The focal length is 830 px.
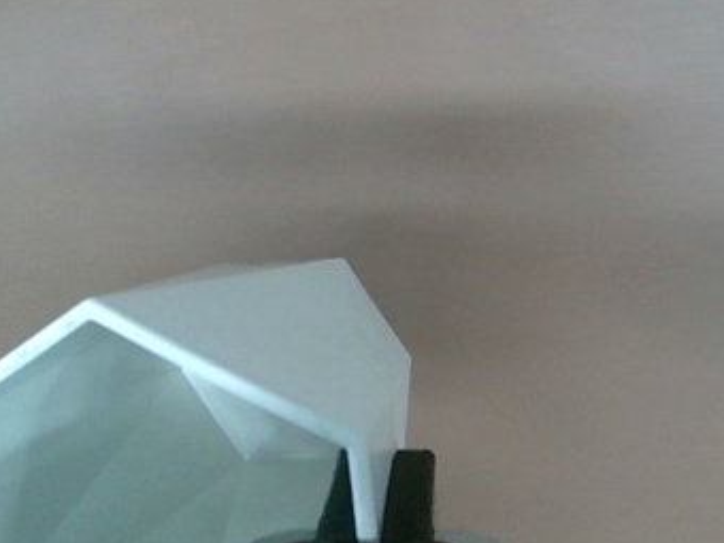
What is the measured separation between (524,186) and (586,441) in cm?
12.1

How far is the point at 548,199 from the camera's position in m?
0.359

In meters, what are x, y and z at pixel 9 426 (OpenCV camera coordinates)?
(-0.072, 0.032, 0.181)

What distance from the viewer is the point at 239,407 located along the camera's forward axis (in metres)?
0.220

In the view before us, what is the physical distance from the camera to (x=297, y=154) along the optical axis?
39.2 cm

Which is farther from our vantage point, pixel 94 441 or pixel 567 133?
pixel 567 133

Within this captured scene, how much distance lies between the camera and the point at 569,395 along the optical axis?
37.6 centimetres

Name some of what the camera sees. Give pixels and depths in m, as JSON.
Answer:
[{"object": "cup", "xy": [160, 467], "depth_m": 0.208}]

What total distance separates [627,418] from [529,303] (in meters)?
0.068

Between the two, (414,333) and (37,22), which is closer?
(414,333)

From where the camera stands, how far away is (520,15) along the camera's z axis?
1.133 ft

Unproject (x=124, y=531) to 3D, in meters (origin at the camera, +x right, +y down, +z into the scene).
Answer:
(-0.052, 0.058, 0.196)

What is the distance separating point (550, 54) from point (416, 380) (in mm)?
164

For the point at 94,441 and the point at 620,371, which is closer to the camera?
the point at 94,441

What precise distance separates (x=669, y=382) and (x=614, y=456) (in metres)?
0.044

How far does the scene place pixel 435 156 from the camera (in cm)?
37.1

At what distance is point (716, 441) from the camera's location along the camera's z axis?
0.360m

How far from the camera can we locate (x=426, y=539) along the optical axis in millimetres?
128
